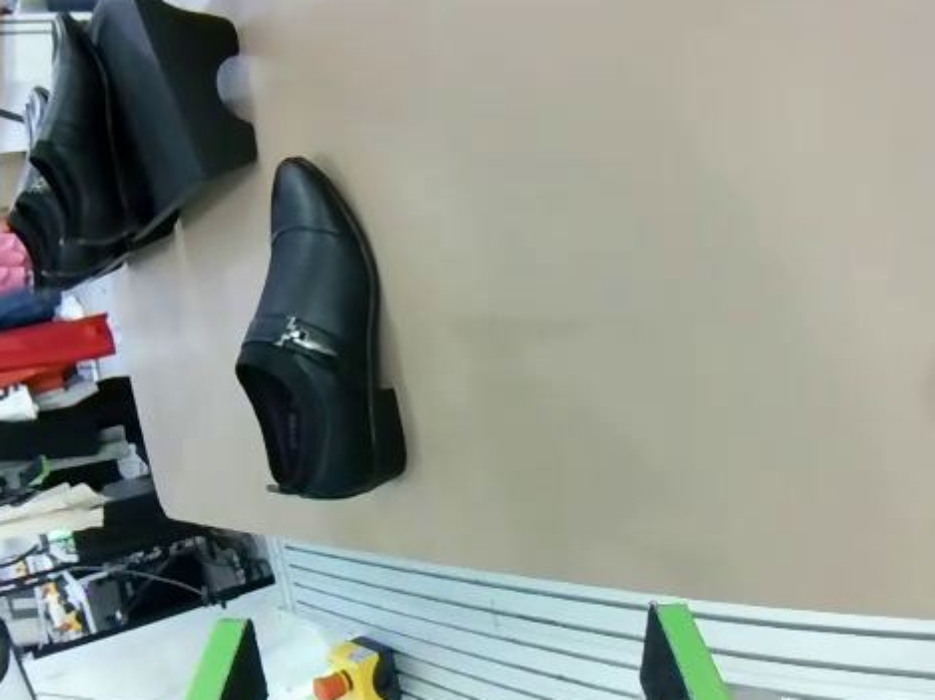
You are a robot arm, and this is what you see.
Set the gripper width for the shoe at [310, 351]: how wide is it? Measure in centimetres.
9.9cm

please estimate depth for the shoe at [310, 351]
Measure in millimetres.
512mm

